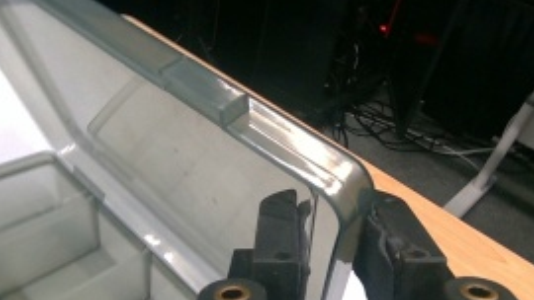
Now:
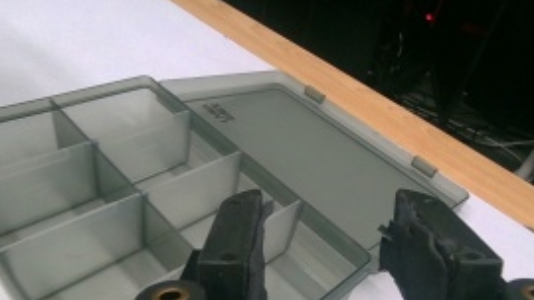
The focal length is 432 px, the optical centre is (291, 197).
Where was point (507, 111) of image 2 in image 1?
[462, 119]
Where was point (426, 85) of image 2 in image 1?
[383, 95]
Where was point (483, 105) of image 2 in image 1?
[439, 114]
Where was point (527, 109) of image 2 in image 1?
[481, 117]
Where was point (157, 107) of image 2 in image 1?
[62, 185]
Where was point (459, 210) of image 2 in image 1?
hidden
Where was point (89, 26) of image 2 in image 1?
out of view
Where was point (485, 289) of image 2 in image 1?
on the gripper
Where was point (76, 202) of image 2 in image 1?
out of view
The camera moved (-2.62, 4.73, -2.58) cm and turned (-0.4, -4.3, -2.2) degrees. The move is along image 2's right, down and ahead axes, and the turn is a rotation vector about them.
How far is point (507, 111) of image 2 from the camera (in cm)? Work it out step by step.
Same point in image 1: (462, 119)
Lens distortion: small
Corrected for the turn = (462, 119) rotated by (0.4, 4.3, 2.2) degrees = (504, 121)
Parallax in y = 121 - 111 = 10 px
Pixels from centre = 121 - 197 = -76 px
Depth = (focal length * move down - pixels from centre * move ahead) / parallax = (432 * 4.73 - (-76) * (-2.58)) / 10 = (2043.36 - 196.08) / 10 = 1847.28 / 10 = 184.7 cm
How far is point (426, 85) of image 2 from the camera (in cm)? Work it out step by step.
Same point in image 1: (383, 95)
Lens distortion: small
Corrected for the turn = (383, 95) rotated by (0.4, 4.3, 2.2) degrees = (422, 94)
Parallax in y = 94 - 85 = 9 px, too small to triangulate
Depth: about 207.1 cm
